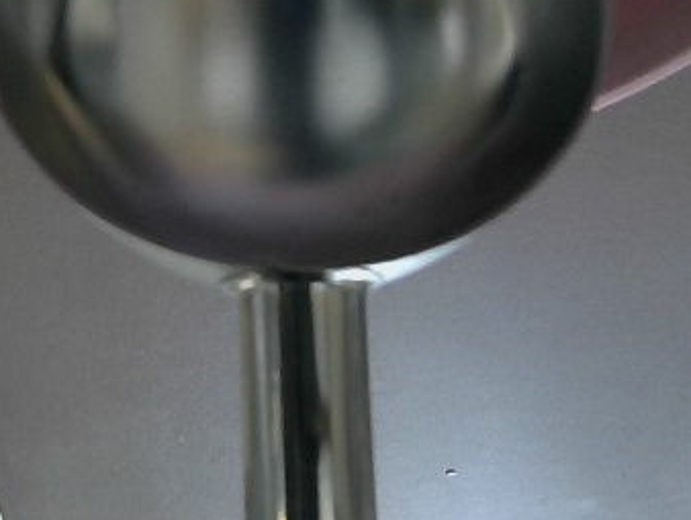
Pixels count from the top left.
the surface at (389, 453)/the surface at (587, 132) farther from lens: the surface at (389, 453)
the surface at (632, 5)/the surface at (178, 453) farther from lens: the surface at (178, 453)
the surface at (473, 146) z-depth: 0.123 m
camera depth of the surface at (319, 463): 0.104 m
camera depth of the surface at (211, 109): 0.115 m
